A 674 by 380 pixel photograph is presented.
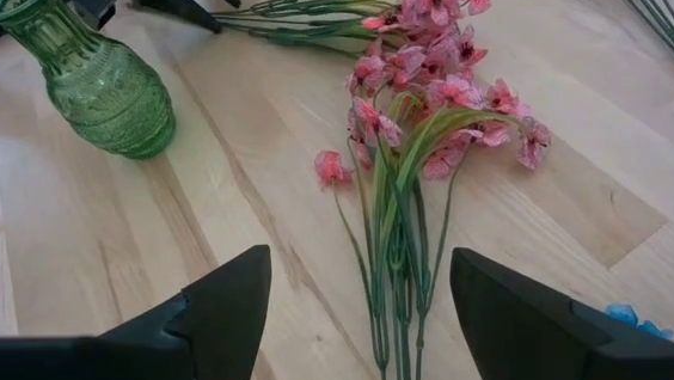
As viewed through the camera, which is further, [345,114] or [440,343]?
[345,114]

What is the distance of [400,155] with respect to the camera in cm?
23.9

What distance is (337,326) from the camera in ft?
0.731

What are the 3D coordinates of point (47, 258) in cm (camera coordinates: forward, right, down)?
(27.9, -21.7, 5.1)

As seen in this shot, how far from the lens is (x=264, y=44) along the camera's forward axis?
35.6cm

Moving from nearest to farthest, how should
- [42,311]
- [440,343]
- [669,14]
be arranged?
[440,343] → [42,311] → [669,14]

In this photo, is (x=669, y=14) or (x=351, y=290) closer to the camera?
(x=351, y=290)

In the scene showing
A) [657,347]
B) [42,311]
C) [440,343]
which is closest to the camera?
[657,347]

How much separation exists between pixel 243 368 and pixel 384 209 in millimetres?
167

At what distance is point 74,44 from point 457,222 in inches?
10.45

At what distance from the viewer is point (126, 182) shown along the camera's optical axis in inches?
11.92

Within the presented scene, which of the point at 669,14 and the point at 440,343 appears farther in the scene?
the point at 669,14

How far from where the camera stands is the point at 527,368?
72 millimetres

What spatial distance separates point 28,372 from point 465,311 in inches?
3.41

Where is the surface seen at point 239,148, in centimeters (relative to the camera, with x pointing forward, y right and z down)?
(30.0, -7.6, -3.2)

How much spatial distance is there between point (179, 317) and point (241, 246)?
20.0cm

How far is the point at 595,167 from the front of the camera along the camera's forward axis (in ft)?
0.804

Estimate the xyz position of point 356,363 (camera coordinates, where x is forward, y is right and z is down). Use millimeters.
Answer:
(212, 11, 96)

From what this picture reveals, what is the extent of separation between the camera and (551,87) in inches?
11.04

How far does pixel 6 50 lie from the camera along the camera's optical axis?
0.429 meters

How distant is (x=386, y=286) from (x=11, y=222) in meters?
0.304

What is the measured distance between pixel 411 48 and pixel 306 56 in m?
0.121

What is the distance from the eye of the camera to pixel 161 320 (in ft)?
0.202
